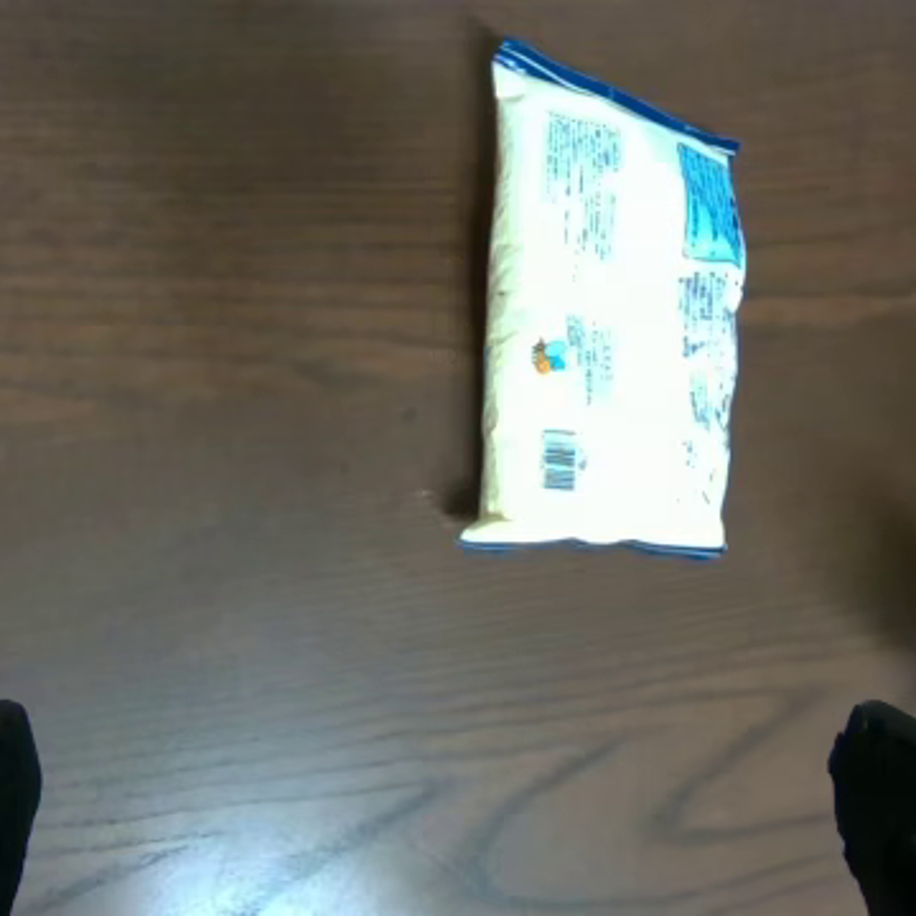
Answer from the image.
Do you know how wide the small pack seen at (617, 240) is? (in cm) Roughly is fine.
about 11 cm
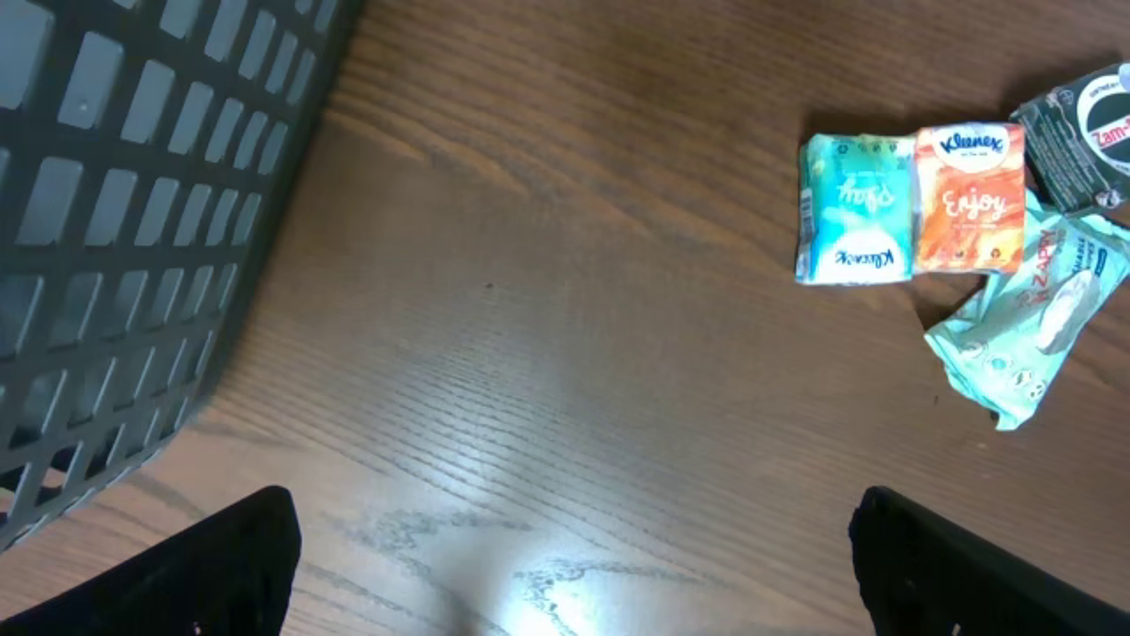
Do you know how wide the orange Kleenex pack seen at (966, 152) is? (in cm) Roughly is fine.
about 5 cm
